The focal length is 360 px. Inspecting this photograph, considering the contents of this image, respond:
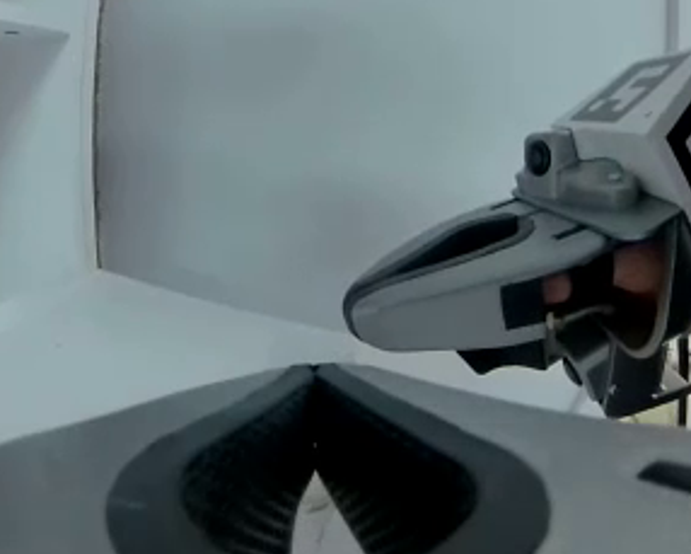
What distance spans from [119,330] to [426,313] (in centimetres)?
26.5

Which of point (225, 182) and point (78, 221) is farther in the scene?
point (225, 182)

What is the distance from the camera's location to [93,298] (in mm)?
311

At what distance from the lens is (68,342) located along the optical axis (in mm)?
252

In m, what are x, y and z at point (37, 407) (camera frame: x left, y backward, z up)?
(0.193, -0.192, -0.096)

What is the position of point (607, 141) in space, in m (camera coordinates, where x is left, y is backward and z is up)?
(-0.110, -0.129, 0.050)

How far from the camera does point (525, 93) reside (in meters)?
0.496

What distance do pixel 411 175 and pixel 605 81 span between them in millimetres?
356

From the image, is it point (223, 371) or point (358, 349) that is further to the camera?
point (358, 349)

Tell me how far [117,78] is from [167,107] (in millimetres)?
143

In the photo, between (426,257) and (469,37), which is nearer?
(426,257)

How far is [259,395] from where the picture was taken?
0.097 m

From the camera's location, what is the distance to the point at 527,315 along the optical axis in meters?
0.132

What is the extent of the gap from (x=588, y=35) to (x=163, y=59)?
744 millimetres

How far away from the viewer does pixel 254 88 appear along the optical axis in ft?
1.787

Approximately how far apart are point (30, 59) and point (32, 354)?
0.928 feet

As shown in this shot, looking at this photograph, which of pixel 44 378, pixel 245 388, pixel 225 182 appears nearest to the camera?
pixel 245 388

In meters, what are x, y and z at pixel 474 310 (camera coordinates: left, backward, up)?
(-0.047, -0.134, -0.013)

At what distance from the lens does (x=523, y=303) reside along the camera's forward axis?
13.1cm

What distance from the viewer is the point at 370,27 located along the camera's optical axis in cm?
48.3

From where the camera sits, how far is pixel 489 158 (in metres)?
0.544

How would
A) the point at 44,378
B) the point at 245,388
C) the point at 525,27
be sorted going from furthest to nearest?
1. the point at 525,27
2. the point at 44,378
3. the point at 245,388

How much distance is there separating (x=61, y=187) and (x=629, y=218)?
0.427m
